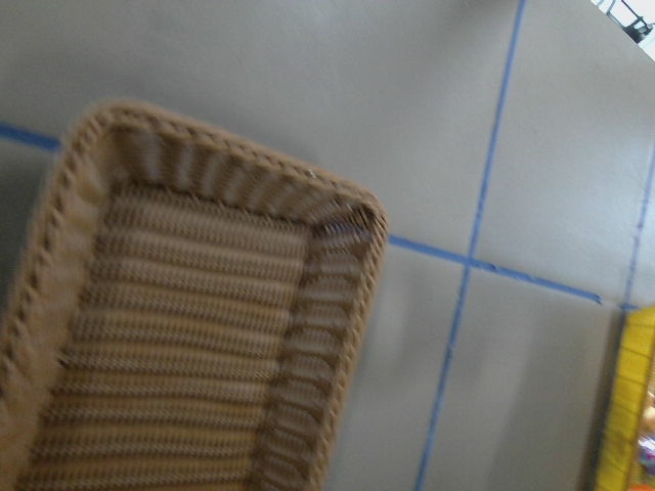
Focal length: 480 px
Prompt: Report the depth value at the spot at pixel (479, 100).
Response: 546 mm

Prompt: The spot at pixel (379, 148) from the spot at pixel (202, 94), distance?
Response: 181 mm

Prompt: What's the distance from my viewpoint to the spot at pixel (169, 179)?
Response: 346 mm

Prompt: Tell me the distance from the viewpoint to the spot at pixel (202, 94).
Response: 372 mm

